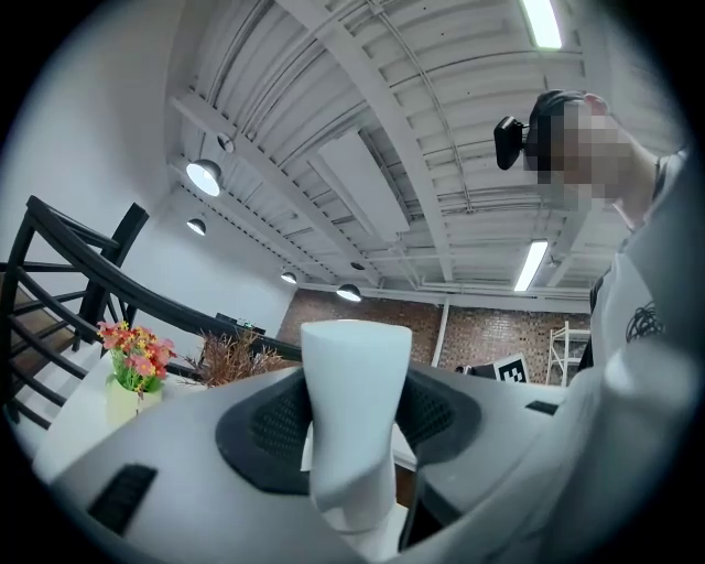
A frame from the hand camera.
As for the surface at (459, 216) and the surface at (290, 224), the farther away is the surface at (290, 224).
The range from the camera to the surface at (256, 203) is 13.9 ft.
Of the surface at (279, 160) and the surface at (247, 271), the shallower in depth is the surface at (279, 160).
